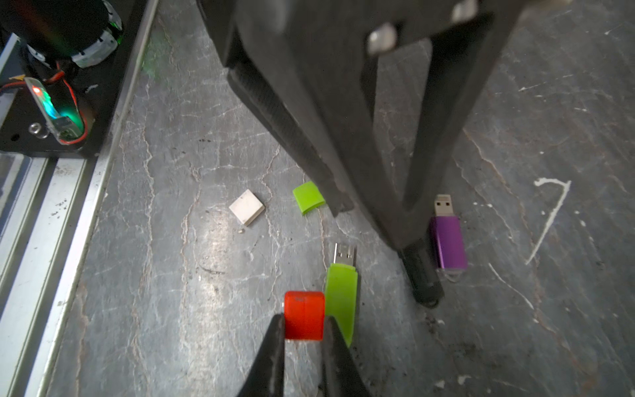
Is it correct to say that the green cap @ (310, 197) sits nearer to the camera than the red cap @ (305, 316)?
No.
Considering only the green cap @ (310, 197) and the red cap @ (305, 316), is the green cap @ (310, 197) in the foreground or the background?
The background.
